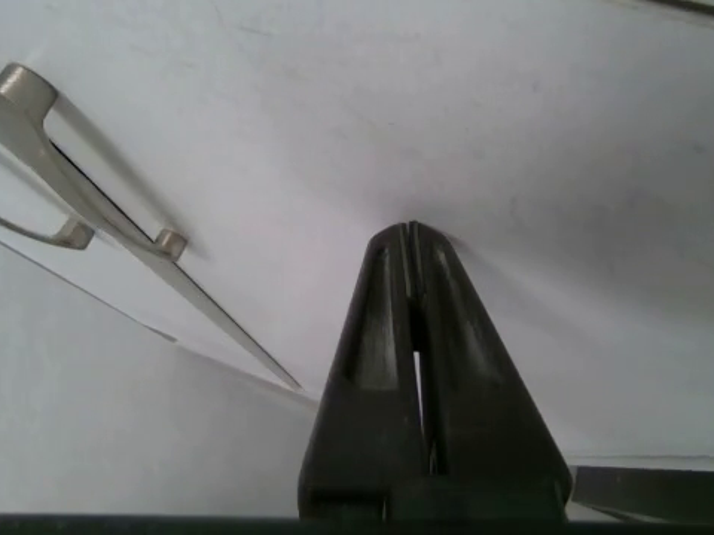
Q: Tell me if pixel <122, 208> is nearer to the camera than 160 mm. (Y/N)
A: N.
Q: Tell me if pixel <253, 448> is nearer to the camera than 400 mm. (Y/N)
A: N.
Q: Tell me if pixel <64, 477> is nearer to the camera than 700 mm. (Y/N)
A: N.
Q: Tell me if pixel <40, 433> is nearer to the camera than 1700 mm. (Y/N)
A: Y.
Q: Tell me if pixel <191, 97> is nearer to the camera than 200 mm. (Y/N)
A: Y.
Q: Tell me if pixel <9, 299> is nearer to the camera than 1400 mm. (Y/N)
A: Y.
